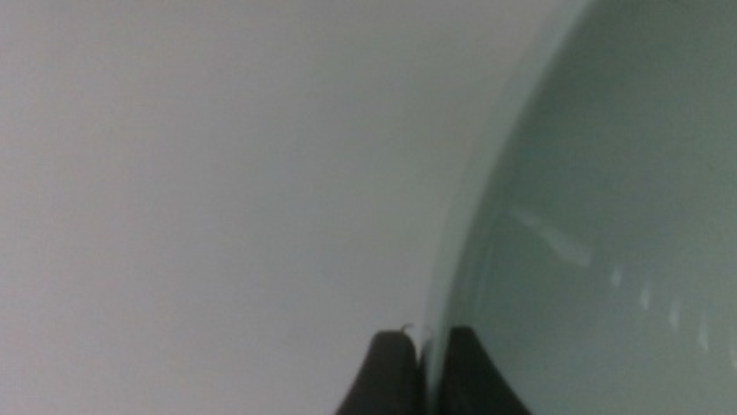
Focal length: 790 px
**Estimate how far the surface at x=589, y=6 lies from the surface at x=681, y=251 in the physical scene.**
The straight-line distance between the surface at x=681, y=251 and the surface at x=589, y=6 is 10.5 cm.

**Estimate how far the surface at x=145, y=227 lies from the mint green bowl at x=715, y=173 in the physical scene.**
The straight-line distance between the mint green bowl at x=715, y=173 and the surface at x=145, y=227 is 14.1 cm.

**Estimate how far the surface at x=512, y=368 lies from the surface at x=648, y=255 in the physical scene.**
The straight-line distance between the surface at x=648, y=255 and the surface at x=512, y=368 is 3.3 cm.

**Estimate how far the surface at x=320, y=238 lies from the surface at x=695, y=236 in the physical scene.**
The straight-line distance between the surface at x=695, y=236 and the surface at x=320, y=238 is 10.7 cm.

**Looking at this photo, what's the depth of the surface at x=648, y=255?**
The z-distance from the camera to the surface at x=648, y=255 is 14.3 cm.

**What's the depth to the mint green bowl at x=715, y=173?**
The distance from the camera to the mint green bowl at x=715, y=173 is 14.1 cm.

